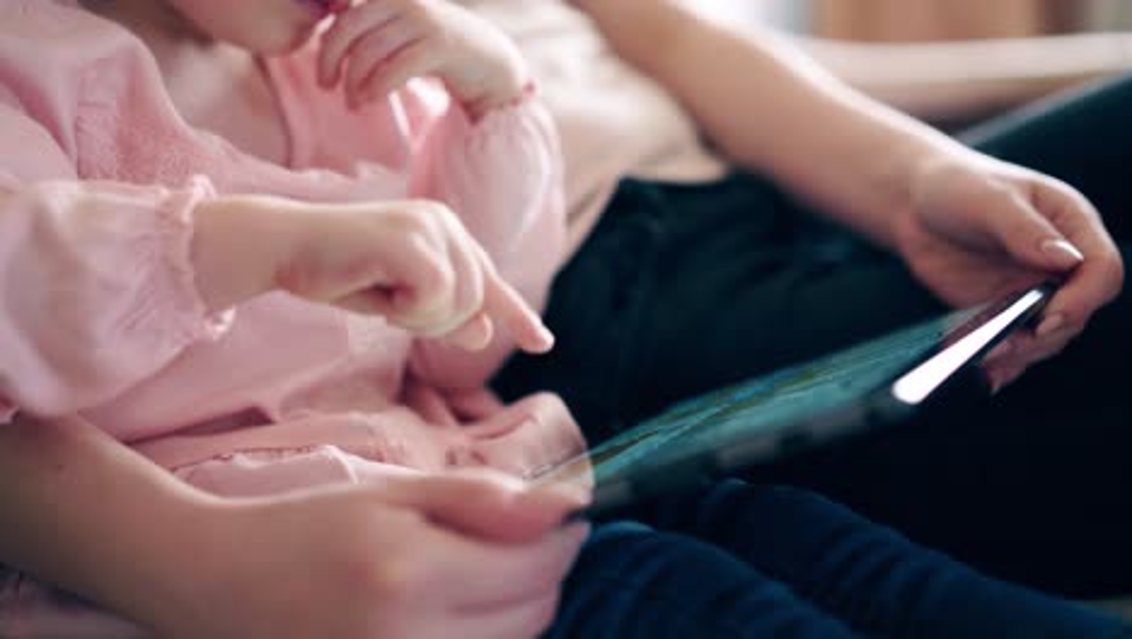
Q: I need the actual distance from point (56,383) to the tablet @ (794,407), not the on-screen one. Measure in centimeters. Format: JSON
A: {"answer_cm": 30.2}
Q: I need the actual distance from point (424,27) to point (291,359), not the on-screen one. Measure in centimeters. Format: JSON
A: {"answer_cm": 17.7}
Q: Which sits further from the lens, point (424,27) or the tablet? Format: JSON
A: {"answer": "point (424,27)"}
Q: When you look at this photo, can you tell me which of the two, point (951,528) or point (56,383), is positioned farther away from the camera that took it? Format: JSON
A: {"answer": "point (951,528)"}
Q: 240cm — is point (291,359) closer than that to the camera? Format: JSON
A: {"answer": true}
